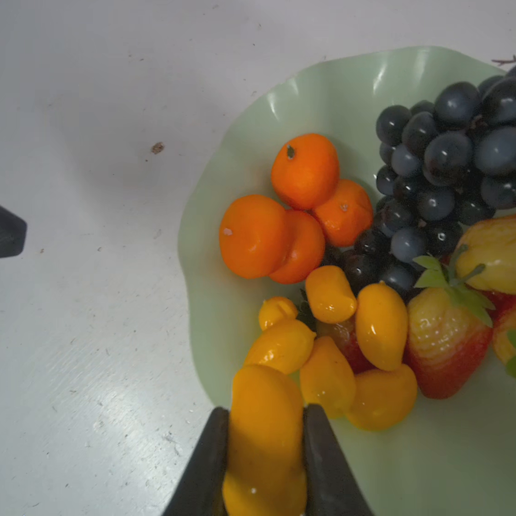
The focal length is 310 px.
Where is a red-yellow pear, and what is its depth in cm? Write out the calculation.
Pixel: (515, 250)
Edge pixels: (513, 215), (513, 294)
Apparent span = 294 - 215 = 79 px
Real span: about 3.1 cm
Distance from the camera = focal length * real span / apparent span = 310 * 3.1 / 79 = 12.2 cm
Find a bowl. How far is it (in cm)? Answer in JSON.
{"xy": [357, 84], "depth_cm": 18.5}
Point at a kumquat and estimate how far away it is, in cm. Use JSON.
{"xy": [265, 446], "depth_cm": 7.7}
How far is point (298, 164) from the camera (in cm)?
17.1
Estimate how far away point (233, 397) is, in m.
0.089
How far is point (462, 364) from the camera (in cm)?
13.6
